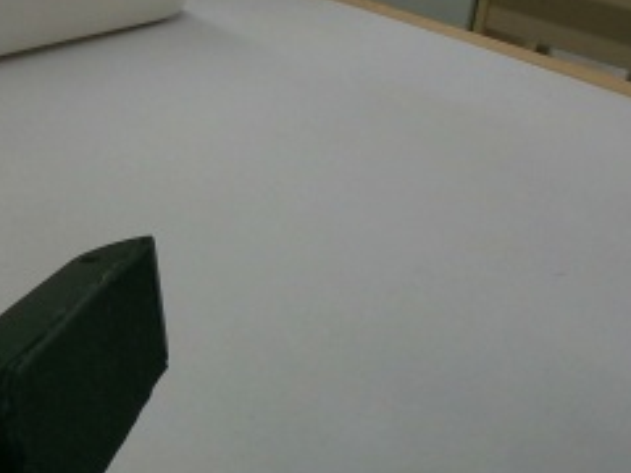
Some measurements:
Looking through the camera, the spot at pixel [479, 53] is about sixteen inches away.
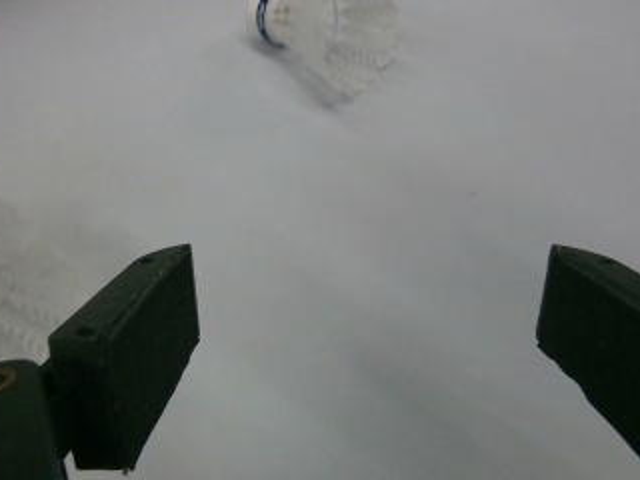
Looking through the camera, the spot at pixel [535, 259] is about seven inches away.
